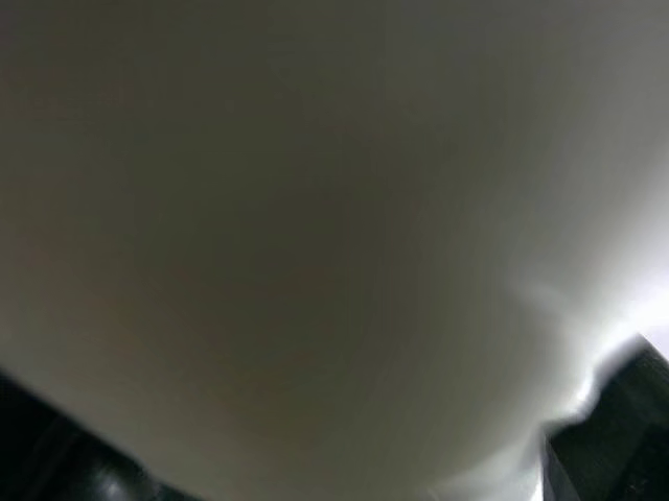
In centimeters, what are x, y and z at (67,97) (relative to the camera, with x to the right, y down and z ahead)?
(-4.1, -2.3, 6.6)

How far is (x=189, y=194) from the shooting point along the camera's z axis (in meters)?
0.07

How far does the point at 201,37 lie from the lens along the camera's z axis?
0.07m

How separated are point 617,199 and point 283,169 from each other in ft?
0.20

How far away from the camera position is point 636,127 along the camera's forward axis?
0.08 metres

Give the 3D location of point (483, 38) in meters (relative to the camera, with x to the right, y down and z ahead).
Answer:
(0.025, -0.036, 0.072)

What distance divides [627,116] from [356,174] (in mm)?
50

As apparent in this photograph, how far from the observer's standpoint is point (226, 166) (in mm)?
70

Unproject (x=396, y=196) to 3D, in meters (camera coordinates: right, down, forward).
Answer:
(0.010, -0.009, 0.072)

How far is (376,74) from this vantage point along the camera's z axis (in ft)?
0.23

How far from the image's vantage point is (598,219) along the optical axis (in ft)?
0.25

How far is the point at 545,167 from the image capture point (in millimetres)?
75

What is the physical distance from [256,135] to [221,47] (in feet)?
0.05

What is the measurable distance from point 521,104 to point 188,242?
6.1 cm

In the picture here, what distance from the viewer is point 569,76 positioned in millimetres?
74

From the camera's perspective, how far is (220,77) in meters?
0.07
